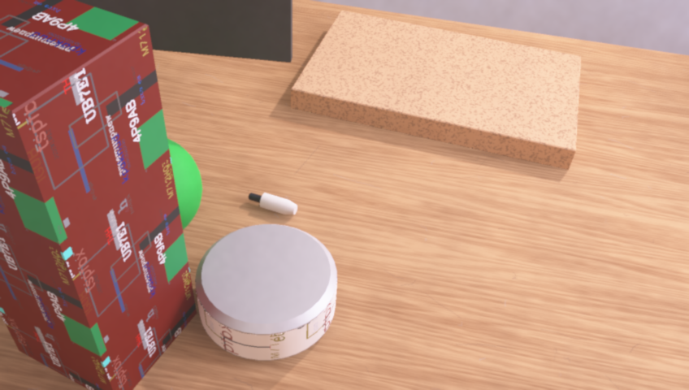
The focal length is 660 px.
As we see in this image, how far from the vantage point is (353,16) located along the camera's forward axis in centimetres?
65.3

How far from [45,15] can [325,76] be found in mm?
320

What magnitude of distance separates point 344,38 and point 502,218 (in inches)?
9.57

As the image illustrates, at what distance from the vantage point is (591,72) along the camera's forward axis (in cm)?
64.0

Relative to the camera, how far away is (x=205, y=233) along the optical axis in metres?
0.46

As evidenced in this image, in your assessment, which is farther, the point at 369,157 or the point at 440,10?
the point at 440,10

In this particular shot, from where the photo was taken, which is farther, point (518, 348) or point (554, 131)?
point (554, 131)

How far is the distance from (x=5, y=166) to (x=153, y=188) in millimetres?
77

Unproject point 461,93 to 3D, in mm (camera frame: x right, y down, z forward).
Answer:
(101, -87, 565)

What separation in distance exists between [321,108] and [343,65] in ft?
0.17

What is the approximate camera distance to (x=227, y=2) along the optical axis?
0.43 metres

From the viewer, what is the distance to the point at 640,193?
515 mm

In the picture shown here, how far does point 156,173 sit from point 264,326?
10.8cm

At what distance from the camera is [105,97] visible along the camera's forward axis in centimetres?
26.4

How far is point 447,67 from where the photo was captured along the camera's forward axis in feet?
1.95

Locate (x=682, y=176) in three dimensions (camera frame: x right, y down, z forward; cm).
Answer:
(27.4, -1.5, 53.3)

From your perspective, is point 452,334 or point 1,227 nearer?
point 1,227

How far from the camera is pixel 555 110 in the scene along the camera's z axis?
1.817ft

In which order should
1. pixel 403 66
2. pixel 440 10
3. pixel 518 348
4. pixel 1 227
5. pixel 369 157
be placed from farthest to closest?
pixel 440 10 → pixel 403 66 → pixel 369 157 → pixel 518 348 → pixel 1 227

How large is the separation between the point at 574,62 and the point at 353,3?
36.5 centimetres

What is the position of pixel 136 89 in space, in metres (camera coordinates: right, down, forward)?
(-0.089, -0.045, 0.280)

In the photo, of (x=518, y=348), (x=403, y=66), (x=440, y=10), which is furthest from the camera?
(x=440, y=10)

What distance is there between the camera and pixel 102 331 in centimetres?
32.2
